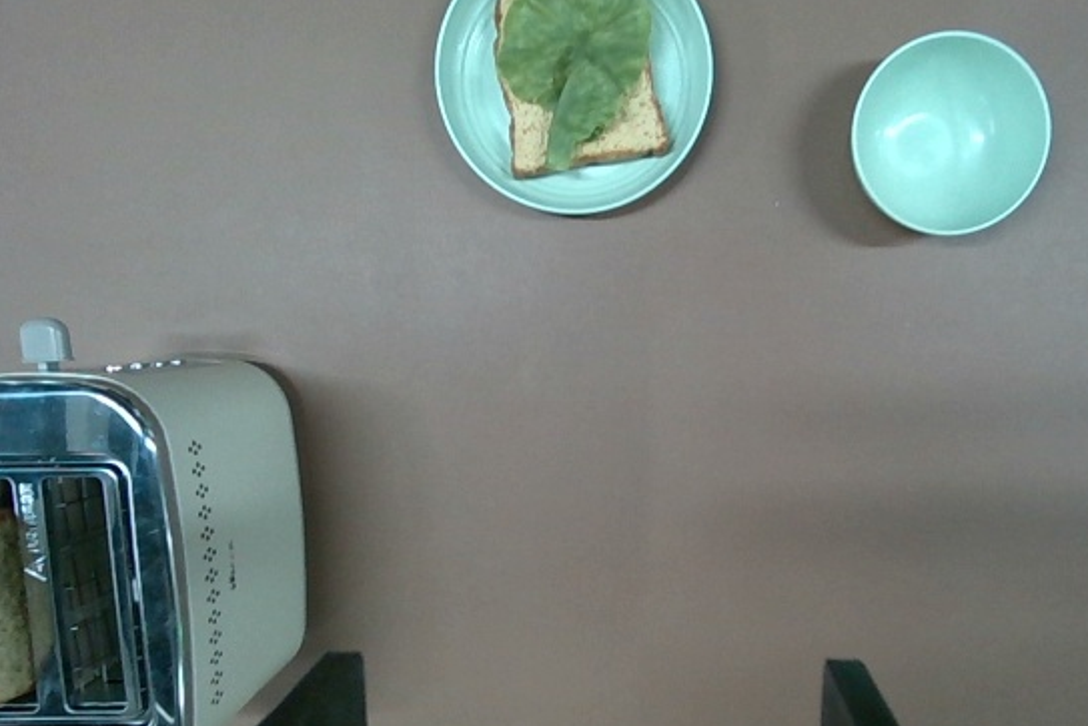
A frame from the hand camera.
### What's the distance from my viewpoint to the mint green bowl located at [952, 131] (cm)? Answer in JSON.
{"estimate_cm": 56.3}

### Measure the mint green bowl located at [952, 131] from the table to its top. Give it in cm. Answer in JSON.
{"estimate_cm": 4.8}

